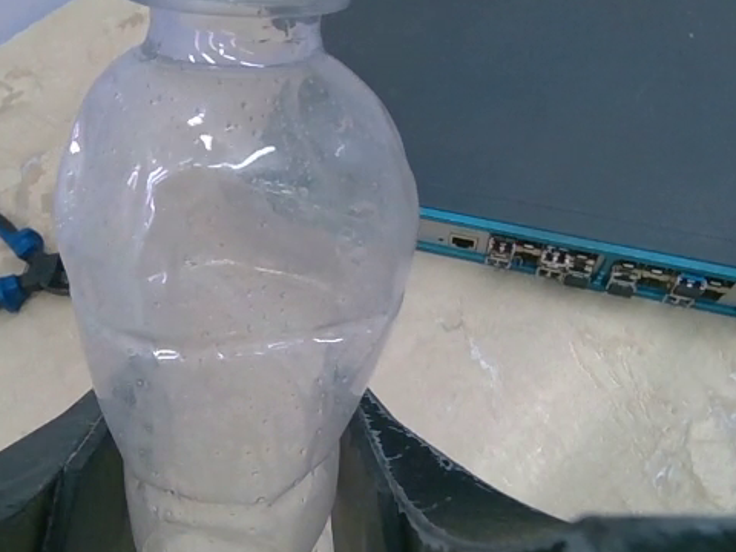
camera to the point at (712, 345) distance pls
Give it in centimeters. 38.6 centimeters
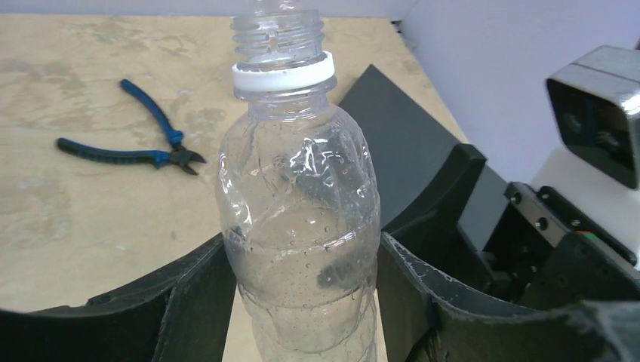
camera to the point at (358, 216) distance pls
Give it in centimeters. 10.7 centimeters
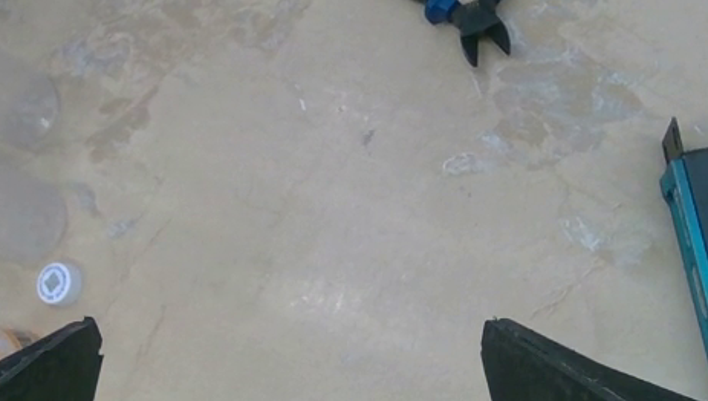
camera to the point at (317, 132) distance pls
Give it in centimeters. 44.0 centimeters
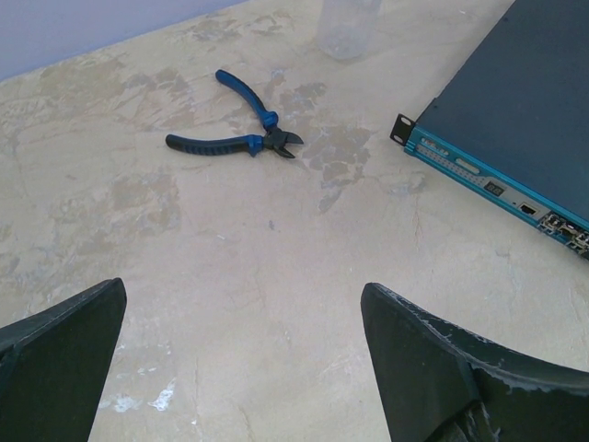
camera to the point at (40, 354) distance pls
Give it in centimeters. 8.8 centimeters
